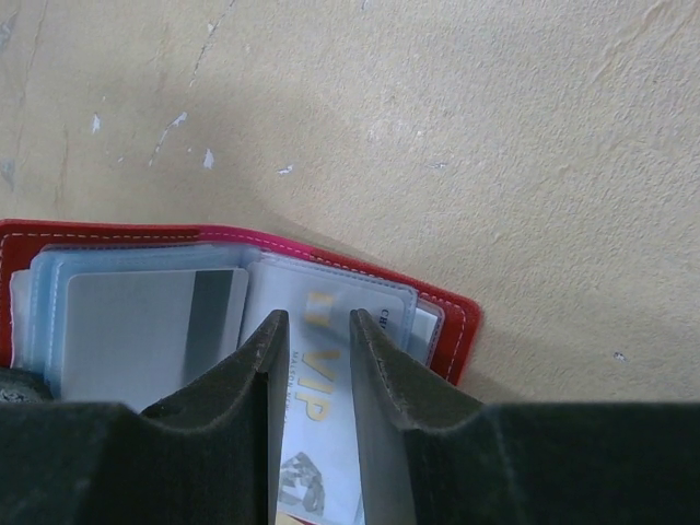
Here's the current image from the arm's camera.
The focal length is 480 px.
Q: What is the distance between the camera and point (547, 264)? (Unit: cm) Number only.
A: 13.3
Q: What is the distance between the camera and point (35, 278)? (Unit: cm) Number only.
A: 11.3
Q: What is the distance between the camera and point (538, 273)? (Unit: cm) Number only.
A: 13.5
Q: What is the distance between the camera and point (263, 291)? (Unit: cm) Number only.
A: 16.5
